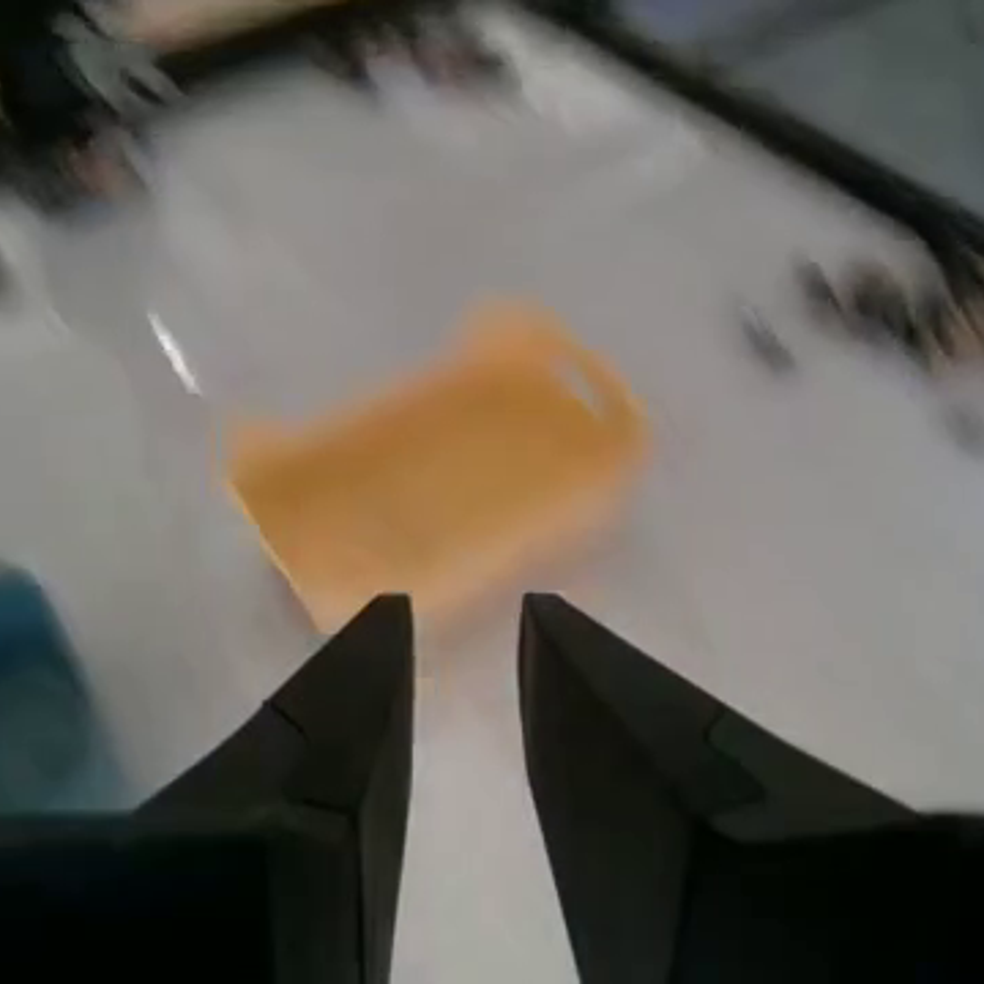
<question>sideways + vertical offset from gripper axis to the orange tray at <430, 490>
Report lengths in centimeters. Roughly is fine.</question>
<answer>right by 1 centimeter, down by 8 centimeters</answer>
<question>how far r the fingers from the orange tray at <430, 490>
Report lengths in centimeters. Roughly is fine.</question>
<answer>~29 centimeters</answer>
